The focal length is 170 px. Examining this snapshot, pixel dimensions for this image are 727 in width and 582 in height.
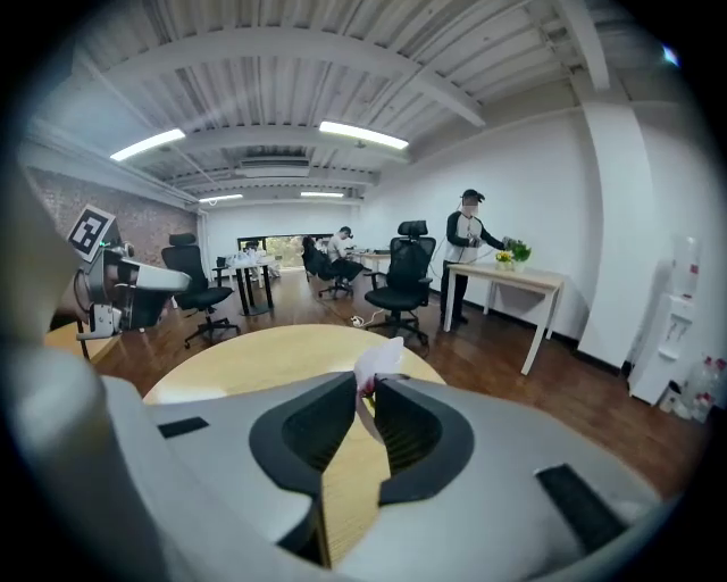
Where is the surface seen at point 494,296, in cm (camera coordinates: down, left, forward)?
(9.1, -177.5, 202.2)

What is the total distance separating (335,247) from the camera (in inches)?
110.64

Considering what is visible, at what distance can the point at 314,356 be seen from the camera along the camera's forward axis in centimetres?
37.5

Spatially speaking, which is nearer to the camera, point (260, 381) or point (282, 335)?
point (260, 381)

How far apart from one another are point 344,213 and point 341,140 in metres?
2.94

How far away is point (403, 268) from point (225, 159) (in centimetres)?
401.6

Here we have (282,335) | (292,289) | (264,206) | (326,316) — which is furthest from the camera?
(264,206)

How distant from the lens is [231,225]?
4159mm

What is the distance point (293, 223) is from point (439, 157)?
4.24 m

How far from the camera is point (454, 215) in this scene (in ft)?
5.38

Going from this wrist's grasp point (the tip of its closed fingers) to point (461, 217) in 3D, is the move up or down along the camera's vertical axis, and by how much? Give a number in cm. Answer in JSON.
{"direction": "up", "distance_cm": 82.1}

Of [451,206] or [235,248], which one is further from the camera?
[235,248]

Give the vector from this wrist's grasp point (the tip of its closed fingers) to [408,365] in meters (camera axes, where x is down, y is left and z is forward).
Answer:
(0.106, -0.099, 0.231)

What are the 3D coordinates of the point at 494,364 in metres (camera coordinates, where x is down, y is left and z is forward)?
(0.639, -1.110, 1.195)

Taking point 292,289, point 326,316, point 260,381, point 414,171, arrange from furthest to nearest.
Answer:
point 292,289
point 414,171
point 326,316
point 260,381

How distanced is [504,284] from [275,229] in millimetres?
5589

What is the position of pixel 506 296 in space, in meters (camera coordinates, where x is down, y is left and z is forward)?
(0.087, -1.841, 1.871)

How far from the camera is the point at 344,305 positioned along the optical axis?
2621 millimetres

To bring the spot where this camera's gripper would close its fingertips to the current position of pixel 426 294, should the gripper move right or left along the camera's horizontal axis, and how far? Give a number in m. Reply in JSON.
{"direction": "right", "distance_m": 0.569}

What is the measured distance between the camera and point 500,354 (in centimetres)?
130.4

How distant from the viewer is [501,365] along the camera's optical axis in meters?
1.16

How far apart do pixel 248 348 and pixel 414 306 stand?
1228 millimetres

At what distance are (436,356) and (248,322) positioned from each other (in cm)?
226.3

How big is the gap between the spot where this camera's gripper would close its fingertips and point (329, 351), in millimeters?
311

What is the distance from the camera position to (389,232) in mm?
4096

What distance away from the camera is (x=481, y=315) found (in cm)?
209.4
